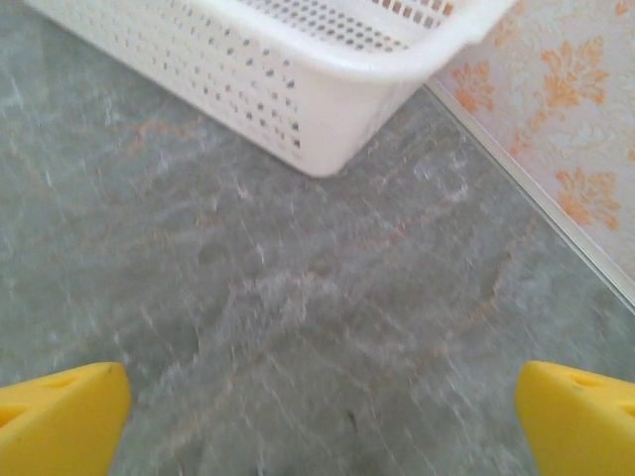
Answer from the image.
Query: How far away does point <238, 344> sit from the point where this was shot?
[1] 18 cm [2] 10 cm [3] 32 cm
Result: 1
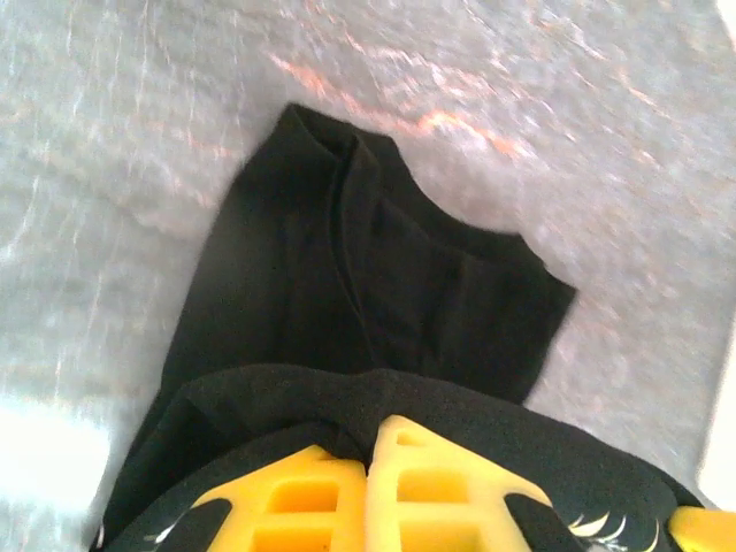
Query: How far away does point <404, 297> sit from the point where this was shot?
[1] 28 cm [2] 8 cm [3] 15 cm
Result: 1
